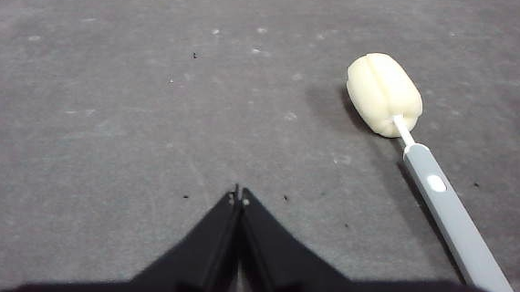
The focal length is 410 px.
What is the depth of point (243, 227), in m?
0.11
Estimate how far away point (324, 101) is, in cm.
41.5
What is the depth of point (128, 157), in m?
0.34
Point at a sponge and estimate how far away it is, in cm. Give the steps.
Location: (382, 92)
Opposite edges: (358, 111), (409, 78)
Size in the image = sqrt((409 - 358)^2 + (111 - 78)^2) = 61 px
True size ≈ 5.2 cm
Depth = focal length * true size / size in the image = 410 * 5.2 / 61 = 35.0 cm
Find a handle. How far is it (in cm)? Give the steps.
Location: (482, 272)
Opposite edges: (451, 249), (479, 232)
Size in the image = sqrt((479 - 451)^2 + (249 - 232)^2) = 33 px
True size ≈ 2.0 cm
Depth = focal length * true size / size in the image = 410 * 2.0 / 33 = 24.8 cm
